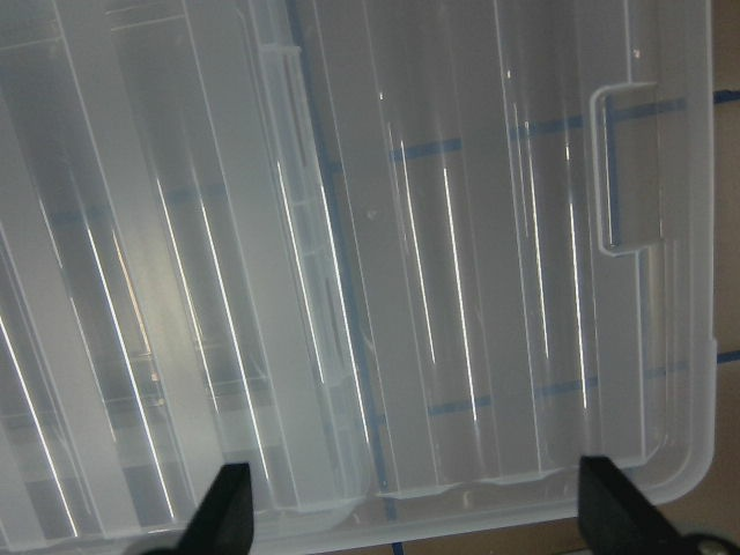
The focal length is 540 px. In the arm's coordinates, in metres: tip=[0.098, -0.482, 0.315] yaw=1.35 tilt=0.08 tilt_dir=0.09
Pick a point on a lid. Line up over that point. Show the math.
Lid: at (374, 251)
Spot straight below the gripper: (387, 332)
Gap right in the image ≈ -0.006 m
Gap up in the image ≈ 0.046 m
Image right, in the arm's axes = (cos(yaw), sin(yaw)) = (cos(1.35), sin(1.35)) = (0.219, 0.976)
Image up, in the arm's axes = (-sin(yaw), cos(yaw)) = (-0.976, 0.219)
Move = gap right × image right + gap up × image up = -0.006 × (0.219, 0.976) + 0.046 × (-0.976, 0.219) = (-0.046, 0.004) m
Target = tip + move = (0.098, -0.482) + (-0.046, 0.004) = (0.052, -0.478) m
Distance to move = √((-0.046)² + 0.004²) = 0.046 m
Already lined up (within 0.02 m)? 0.046 ≥ 0.02, so no
